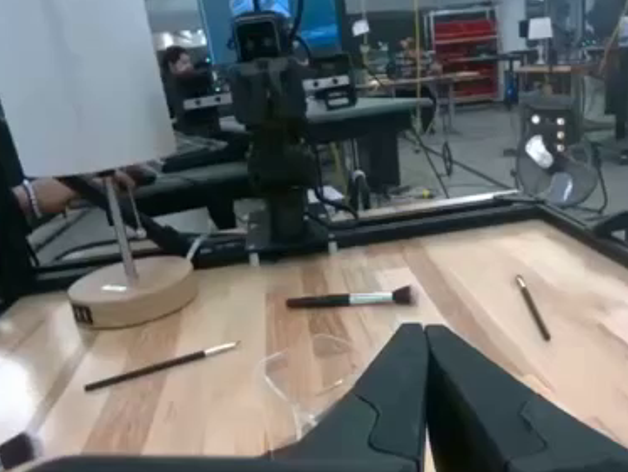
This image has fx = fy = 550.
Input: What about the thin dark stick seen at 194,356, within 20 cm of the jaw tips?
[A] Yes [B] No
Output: [B]
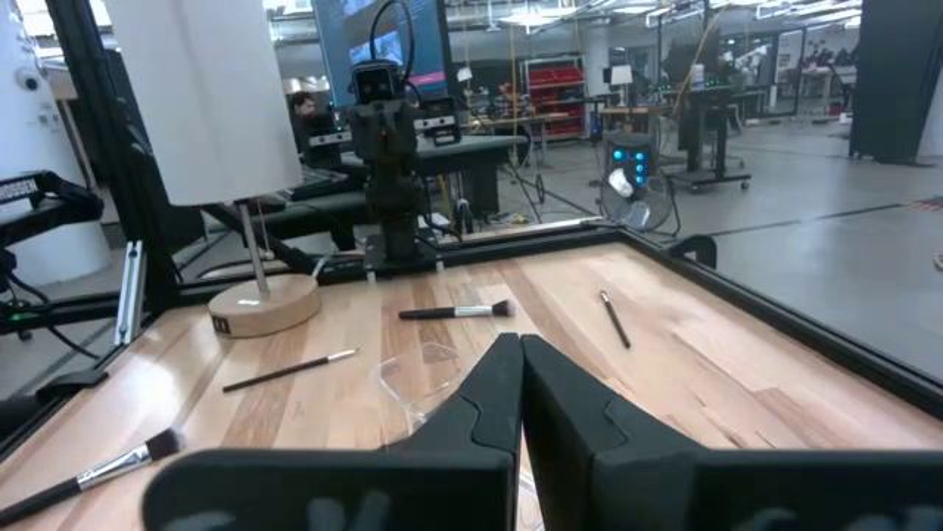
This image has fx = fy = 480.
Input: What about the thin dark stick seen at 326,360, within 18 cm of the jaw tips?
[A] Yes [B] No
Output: [B]
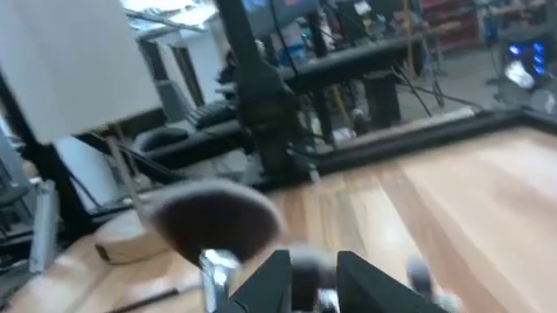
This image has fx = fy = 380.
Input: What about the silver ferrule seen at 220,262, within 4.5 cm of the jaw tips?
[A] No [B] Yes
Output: [A]
